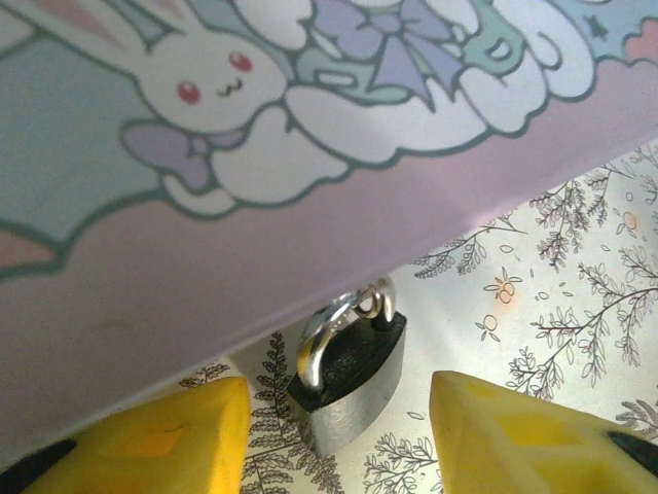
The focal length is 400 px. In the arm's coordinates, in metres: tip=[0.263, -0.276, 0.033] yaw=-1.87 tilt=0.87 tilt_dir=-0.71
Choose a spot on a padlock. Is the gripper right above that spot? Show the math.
Padlock: pixel (350, 372)
Spot straight below the gripper: (340, 394)
Gap right in the picture ≈ 0.003 m
Gap up in the picture ≈ 0.005 m
Picture right, in the arm's axes = (cos(yaw), sin(yaw)) = (cos(-1.87), sin(-1.87)) = (-0.295, -0.956)
Picture up, in the arm's axes = (-sin(yaw), cos(yaw)) = (0.956, -0.295)
Move = gap right × picture right + gap up × picture up = 0.003 × (-0.295, -0.956) + 0.005 × (0.956, -0.295) = (0.004, -0.004) m
Goal = tip + move = (0.263, -0.276) + (0.004, -0.004) = (0.267, -0.280) m
Length of the move = √(0.004² + (-0.004)²) = 0.006 m
Lined up (within 0.02 m)? 0.006 < 0.02, so yes
